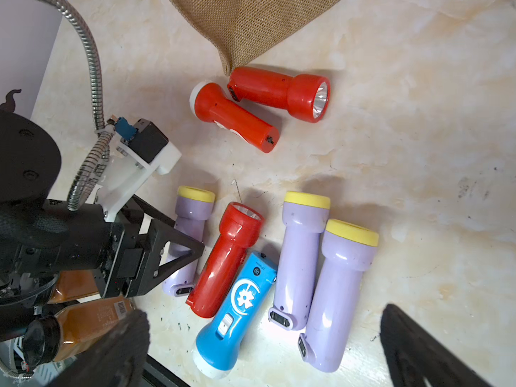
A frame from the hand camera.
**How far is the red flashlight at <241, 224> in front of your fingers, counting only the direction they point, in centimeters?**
14.2 centimeters

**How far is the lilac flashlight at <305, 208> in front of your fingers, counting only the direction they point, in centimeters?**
13.0 centimeters

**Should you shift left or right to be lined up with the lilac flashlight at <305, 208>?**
right

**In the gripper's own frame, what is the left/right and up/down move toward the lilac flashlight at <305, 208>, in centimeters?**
right: 3.7 centimeters; down: 3.0 centimeters

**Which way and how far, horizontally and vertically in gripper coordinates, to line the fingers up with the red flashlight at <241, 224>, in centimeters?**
left: 2.6 centimeters; down: 5.6 centimeters

